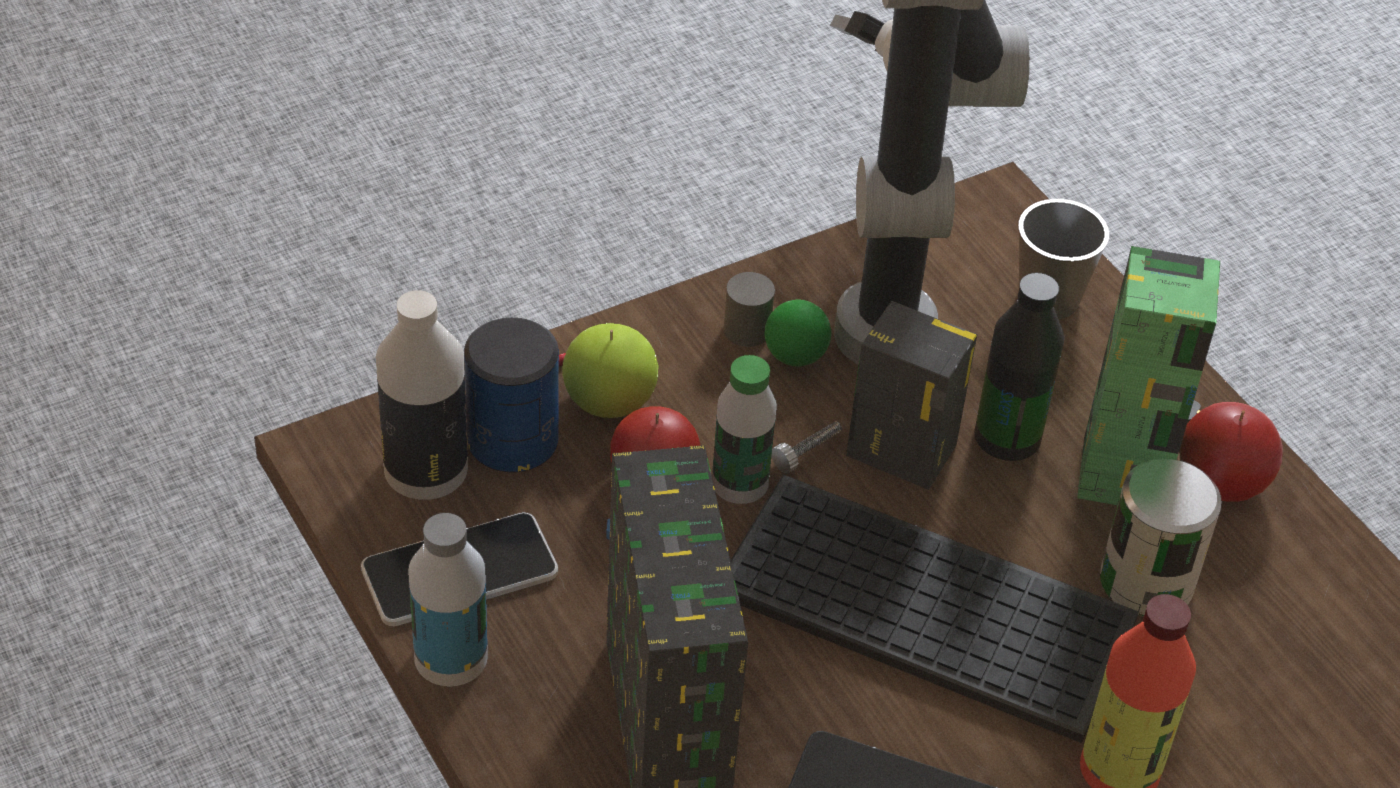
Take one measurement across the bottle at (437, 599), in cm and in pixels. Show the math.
Actual size: about 5.4 cm
Opposite edges: (410, 600), (485, 598)
Size in pixels = sqrt((485 - 410)^2 + (600 - 598)^2) = 75 px
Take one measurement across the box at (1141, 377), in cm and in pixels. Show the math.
Actual size: about 7.4 cm
Opposite edges: (1101, 367), (1196, 391)
Size in pixels = sqrt((1196 - 1101)^2 + (391 - 367)^2) = 98 px
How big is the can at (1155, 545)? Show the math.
Actual size: about 12.1 cm
Opposite edges: (1136, 609), (1182, 462)
Size in pixels = sqrt((1182 - 1136)^2 + (609 - 462)^2) = 154 px
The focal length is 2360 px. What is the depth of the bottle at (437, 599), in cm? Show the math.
Depth = focal length * actual size / size in pixels = 2360 * 5.4 / 75 = 169.9 cm
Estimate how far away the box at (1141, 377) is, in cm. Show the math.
Depth = focal length * actual size / size in pixels = 2360 * 7.4 / 98 = 178.2 cm
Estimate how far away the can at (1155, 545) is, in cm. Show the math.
Depth = focal length * actual size / size in pixels = 2360 * 12.1 / 154 = 185.4 cm
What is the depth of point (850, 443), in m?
1.918
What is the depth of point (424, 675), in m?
1.756
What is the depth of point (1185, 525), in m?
1.752
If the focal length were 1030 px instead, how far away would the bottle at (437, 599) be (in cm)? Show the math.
Depth = focal length * actual size / size in pixels = 1030 * 5.4 / 75 = 74.2 cm
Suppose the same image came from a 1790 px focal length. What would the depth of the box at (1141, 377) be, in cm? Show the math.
Depth = focal length * actual size / size in pixels = 1790 * 7.4 / 98 = 135.2 cm
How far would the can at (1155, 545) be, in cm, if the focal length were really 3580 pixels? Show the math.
Depth = focal length * actual size / size in pixels = 3580 * 12.1 / 154 = 281.3 cm
